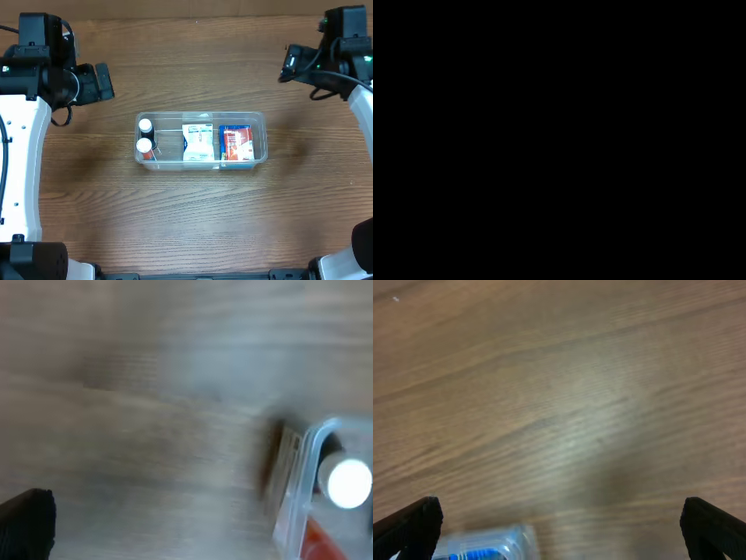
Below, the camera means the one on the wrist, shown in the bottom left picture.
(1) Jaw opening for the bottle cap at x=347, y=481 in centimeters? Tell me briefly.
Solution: Measured across, the bottle cap at x=347, y=481 comes to 4cm.
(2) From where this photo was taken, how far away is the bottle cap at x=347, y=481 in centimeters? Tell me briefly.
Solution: From the viewpoint of this photo, the bottle cap at x=347, y=481 is 23cm away.
